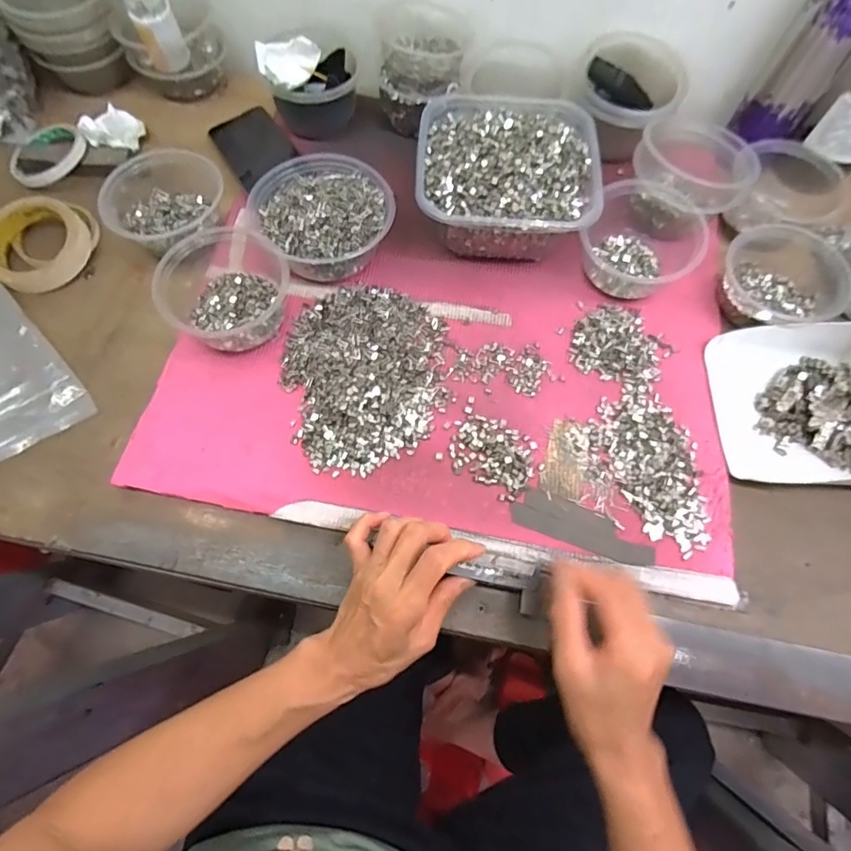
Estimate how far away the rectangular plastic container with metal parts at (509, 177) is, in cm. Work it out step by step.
Edge pixels: (415, 176), (601, 176)
Real span: about 19.3 cm
Span in the image = 601 - 415 = 186 px
Focal length: about 500 px
Depth = focal length * real span / span in the image = 500 * 19.3 / 186 = 51.9 cm
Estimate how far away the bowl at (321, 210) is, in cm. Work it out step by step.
Edge pixels: (273, 167), (364, 266)
Real span: about 13.5 cm
Span in the image = sqrt((364 - 273)^2 + (266 - 167)^2) = 134 px
Depth = focal length * real span / span in the image = 500 * 13.5 / 134 = 50.4 cm
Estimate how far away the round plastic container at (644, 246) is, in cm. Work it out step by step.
Edge pixels: (580, 238), (708, 238)
Real span: about 12.9 cm
Span in the image = 708 - 580 = 128 px
Depth = focal length * real span / span in the image = 500 * 12.9 / 128 = 50.4 cm
